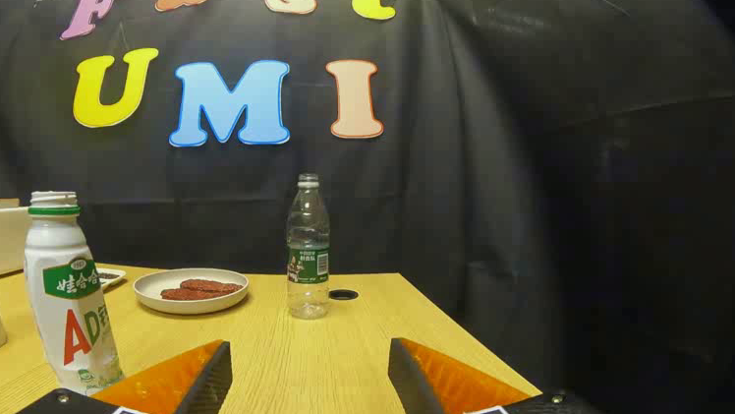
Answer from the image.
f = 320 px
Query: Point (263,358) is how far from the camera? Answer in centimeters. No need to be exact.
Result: approx. 29cm
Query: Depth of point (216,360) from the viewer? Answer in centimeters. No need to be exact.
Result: approx. 12cm
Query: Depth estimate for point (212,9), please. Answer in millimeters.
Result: approx. 762mm
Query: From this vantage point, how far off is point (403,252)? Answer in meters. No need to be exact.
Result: approx. 0.93m
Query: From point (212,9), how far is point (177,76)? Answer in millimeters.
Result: approx. 308mm
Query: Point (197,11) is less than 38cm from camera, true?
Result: nope
